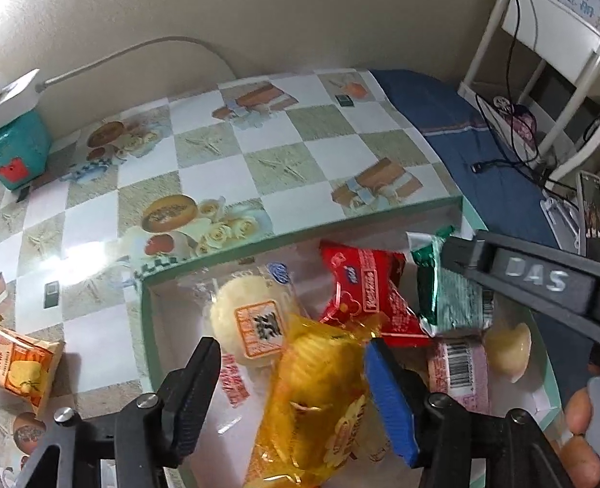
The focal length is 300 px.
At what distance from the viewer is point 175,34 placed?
10.73 inches

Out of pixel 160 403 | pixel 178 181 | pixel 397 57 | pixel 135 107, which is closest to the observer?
pixel 160 403

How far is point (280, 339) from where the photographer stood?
0.515ft

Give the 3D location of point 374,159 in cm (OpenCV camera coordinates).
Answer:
(7.9, -9.1, 30.1)

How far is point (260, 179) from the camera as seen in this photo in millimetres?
271

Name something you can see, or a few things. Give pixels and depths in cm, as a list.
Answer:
- green-rimmed box [388,218]: 24.1 cm
- yellow snack packet [316,399]: 11.7 cm

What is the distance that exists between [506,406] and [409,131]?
0.321 metres

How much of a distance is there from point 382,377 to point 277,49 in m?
0.412

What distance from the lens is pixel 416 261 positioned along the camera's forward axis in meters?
0.191

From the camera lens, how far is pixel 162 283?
0.624 feet

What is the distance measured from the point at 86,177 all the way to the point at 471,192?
1.427ft

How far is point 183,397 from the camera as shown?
0.074m

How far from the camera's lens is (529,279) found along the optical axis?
2.87 inches

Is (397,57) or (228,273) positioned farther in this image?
(397,57)

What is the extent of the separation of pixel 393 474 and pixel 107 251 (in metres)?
0.291

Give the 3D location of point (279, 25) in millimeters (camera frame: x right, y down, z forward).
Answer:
(-24, -294, 317)

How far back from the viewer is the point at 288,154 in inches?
11.53

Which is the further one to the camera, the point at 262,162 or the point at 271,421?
the point at 262,162
